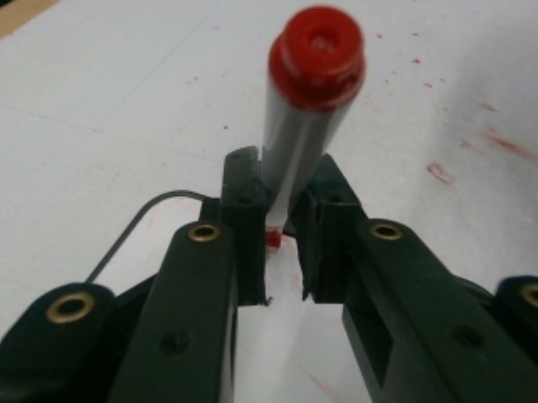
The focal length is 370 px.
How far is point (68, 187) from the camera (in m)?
0.194
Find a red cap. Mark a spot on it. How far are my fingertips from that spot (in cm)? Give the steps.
Where the fingertips would meet: pixel (271, 185), depth ≈ 10.8 cm
Red cap: pixel (316, 62), depth ≈ 4.9 cm
Forward = object depth − fingertip depth = 4.9 − 10.8 = -5.9 cm
Right of the fingertips ≈ 0.4 cm
Down from the fingertips ≈ -1.4 cm
Total distance = √(forward² + right² + down²) = √((-5.9)² + 0.4² + (-1.4)²) = 6.1 cm
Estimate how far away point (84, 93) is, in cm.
24.8
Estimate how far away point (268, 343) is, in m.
0.135
